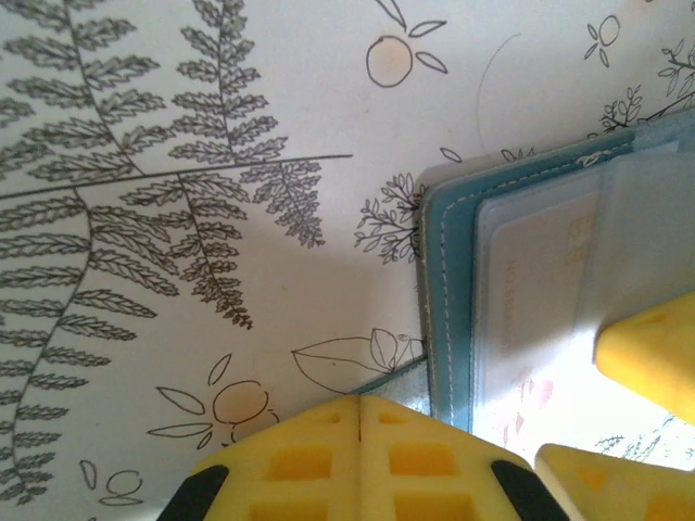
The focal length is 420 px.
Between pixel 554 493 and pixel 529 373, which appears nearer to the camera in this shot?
pixel 554 493

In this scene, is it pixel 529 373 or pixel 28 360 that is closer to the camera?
pixel 28 360

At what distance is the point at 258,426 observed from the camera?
3.35 inches

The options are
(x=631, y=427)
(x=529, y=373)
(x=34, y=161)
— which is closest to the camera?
(x=34, y=161)

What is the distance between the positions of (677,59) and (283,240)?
0.334 ft

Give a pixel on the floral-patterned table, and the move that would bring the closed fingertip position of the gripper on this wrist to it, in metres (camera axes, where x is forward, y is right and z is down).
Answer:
(162, 109), offset (-0.037, -0.028, -0.055)

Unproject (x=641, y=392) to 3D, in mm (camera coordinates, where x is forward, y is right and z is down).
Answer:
(115, 80, 36)

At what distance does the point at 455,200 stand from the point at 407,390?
0.152ft

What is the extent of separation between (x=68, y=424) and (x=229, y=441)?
0.028m

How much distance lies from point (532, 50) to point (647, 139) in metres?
0.040

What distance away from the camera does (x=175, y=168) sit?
0.061 m

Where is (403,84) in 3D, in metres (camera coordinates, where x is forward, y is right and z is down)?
(0.071, 0.009, -0.030)

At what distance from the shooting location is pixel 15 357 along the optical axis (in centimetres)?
6.1

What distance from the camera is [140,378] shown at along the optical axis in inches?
2.77

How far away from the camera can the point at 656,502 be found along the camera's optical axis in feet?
0.227

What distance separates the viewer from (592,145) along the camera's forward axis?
0.091 metres

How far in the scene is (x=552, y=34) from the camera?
3.17 inches

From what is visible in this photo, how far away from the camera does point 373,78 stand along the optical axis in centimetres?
6.9
